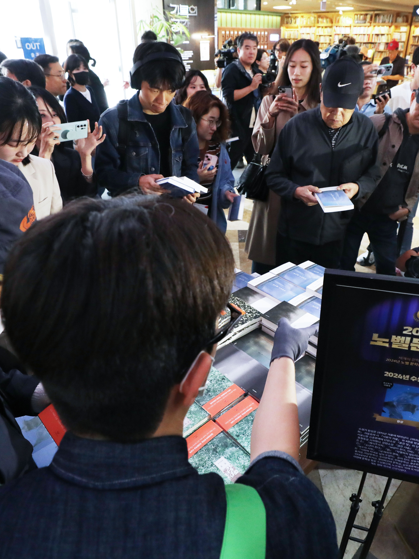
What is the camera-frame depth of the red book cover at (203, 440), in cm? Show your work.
Edge pixels: (187, 455), (221, 428)
Physical size parallel to the image plane ≈ 13.5 cm
Size in the image = sqrt((221 - 187)^2 + (455 - 428)^2) = 43 px
Focal length ≈ 390 px
Depth = focal length * physical size / size in the image = 390 * 13.5 / 43 = 122.4 cm
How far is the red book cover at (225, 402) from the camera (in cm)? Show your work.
Edge pixels: (207, 412), (239, 387)
Physical size parallel to the image plane ≈ 13.7 cm
Size in the image = sqrt((239 - 207)^2 + (412 - 387)^2) = 41 px
Depth = focal length * physical size / size in the image = 390 * 13.7 / 41 = 130.3 cm
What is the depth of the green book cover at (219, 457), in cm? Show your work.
Edge pixels: (199, 474), (234, 441)
Physical size parallel to the image plane ≈ 14.2 cm
Size in the image = sqrt((234 - 199)^2 + (474 - 441)^2) = 48 px
Depth = focal length * physical size / size in the image = 390 * 14.2 / 48 = 115.4 cm
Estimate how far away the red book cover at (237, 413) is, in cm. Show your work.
Edge pixels: (220, 425), (255, 399)
Physical size parallel to the image plane ≈ 14.3 cm
Size in the image = sqrt((255 - 220)^2 + (425 - 399)^2) = 44 px
Depth = focal length * physical size / size in the image = 390 * 14.3 / 44 = 126.8 cm
